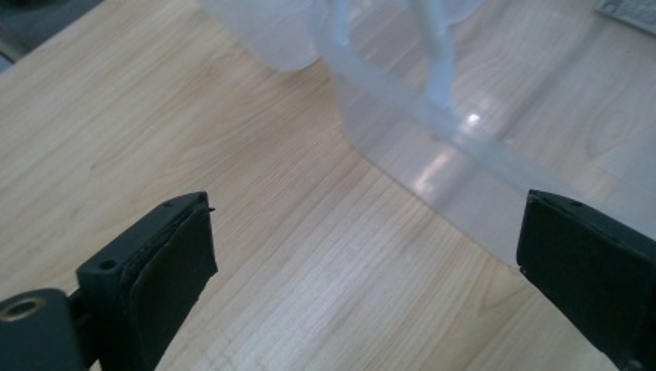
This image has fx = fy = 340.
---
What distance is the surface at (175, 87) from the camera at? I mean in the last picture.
~298 mm.
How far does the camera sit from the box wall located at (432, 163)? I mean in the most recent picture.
~237 mm.
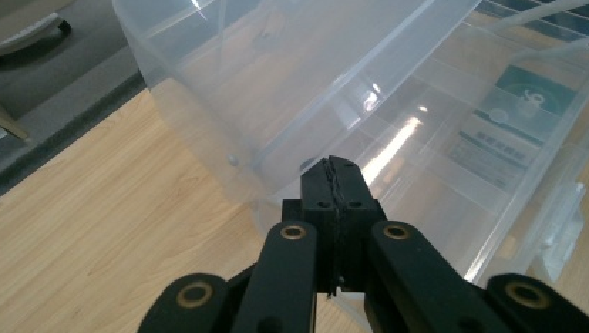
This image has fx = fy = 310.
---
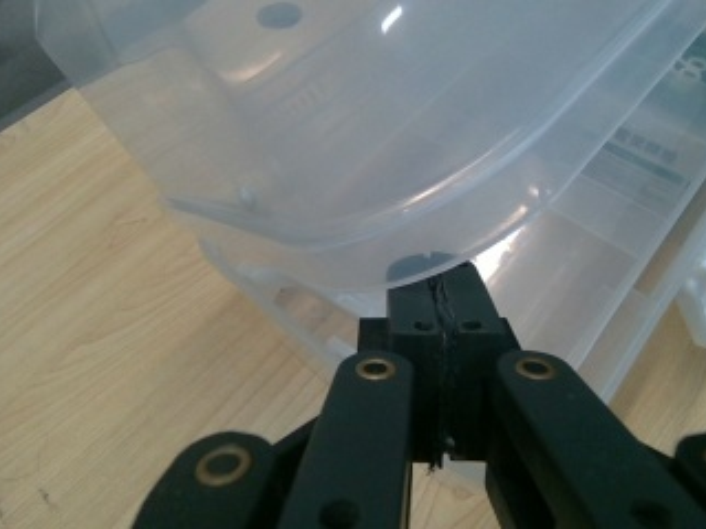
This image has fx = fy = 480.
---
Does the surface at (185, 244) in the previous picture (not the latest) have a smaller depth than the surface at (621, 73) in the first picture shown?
No.
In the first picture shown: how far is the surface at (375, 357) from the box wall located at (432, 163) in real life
~132 mm.
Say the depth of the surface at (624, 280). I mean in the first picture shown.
~66 mm.
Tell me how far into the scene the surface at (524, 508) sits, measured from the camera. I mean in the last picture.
~66 mm.
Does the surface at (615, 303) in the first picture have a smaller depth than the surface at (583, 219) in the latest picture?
Yes.
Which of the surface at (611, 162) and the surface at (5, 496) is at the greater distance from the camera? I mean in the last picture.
The surface at (611, 162).
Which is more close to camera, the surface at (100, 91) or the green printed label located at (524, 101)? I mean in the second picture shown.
The green printed label located at (524, 101).
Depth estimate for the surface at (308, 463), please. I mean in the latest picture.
~56 mm.
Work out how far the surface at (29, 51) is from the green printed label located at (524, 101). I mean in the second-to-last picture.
~1894 mm.
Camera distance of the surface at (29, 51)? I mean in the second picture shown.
~1422 mm.
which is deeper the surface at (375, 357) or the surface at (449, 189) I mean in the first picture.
The surface at (449, 189).
